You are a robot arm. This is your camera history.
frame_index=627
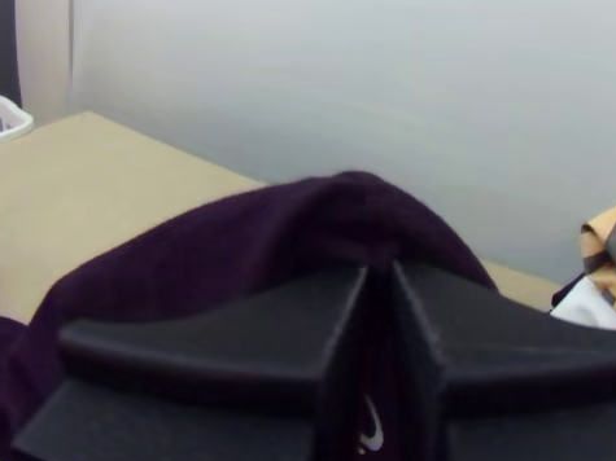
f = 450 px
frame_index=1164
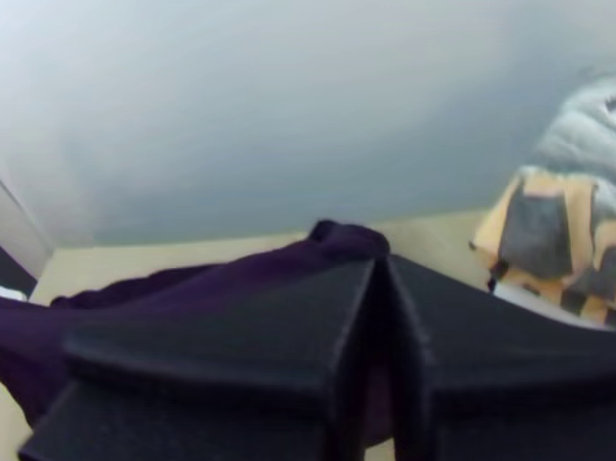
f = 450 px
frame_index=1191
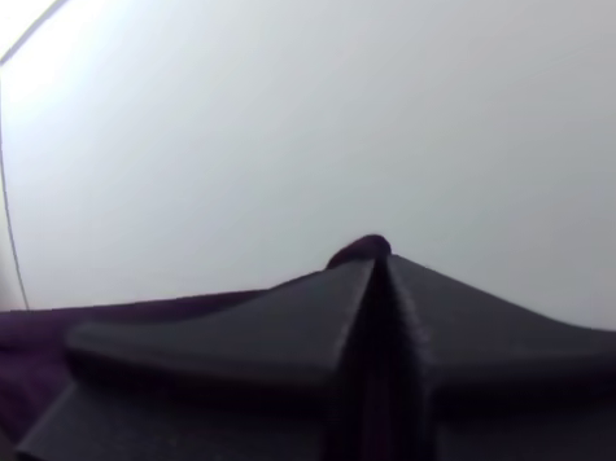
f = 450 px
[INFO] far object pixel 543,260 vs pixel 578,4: pixel 543,260
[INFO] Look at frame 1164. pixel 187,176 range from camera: 73.3 cm
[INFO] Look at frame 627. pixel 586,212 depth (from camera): 49.0 cm
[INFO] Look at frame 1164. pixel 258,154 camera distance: 64.6 cm
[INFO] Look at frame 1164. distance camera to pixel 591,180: 20.1 cm
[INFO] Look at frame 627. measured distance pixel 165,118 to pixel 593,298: 84.6 cm
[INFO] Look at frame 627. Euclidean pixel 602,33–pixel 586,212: 22.9 cm
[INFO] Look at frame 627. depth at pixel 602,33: 38.8 cm
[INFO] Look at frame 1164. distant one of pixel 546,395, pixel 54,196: pixel 54,196
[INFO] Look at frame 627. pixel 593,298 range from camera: 24.7 cm
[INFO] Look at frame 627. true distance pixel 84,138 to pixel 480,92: 64.9 cm
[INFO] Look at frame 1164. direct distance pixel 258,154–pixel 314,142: 9.6 cm
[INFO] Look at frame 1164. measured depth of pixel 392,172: 60.0 cm
